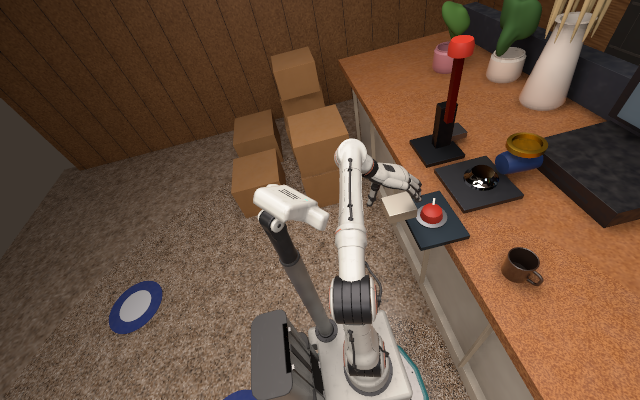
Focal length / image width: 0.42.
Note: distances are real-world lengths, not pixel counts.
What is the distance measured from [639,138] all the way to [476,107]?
707 mm

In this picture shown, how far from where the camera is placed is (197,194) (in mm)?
3126

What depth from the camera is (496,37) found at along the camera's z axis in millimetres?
1973

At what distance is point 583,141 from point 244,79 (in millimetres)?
3288

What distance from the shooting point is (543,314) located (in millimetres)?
896

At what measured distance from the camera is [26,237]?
317.0 cm

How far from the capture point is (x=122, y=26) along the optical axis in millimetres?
2878

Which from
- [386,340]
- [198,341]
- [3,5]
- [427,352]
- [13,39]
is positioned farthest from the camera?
[13,39]

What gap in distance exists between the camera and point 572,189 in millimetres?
1133

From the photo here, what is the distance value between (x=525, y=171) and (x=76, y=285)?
11.625 feet

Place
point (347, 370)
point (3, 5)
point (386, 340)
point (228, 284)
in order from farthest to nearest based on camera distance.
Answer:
point (3, 5)
point (228, 284)
point (386, 340)
point (347, 370)

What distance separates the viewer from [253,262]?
2.386m

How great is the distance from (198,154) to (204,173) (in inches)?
18.04

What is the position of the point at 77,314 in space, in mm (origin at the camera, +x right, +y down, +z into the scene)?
(-2038, 962, 2360)

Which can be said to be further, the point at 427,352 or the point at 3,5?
the point at 3,5

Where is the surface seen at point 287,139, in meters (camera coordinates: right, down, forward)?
(-0.408, -0.759, 3.524)

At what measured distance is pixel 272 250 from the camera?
2433 millimetres

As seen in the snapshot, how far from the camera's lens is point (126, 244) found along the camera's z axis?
280.6 centimetres

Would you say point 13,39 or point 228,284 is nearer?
point 228,284

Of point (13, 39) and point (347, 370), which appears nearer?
point (347, 370)

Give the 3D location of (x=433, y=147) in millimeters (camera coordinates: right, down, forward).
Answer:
(597, -276, 1476)

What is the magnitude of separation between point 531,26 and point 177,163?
3.676m

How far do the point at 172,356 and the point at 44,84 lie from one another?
10.927 feet
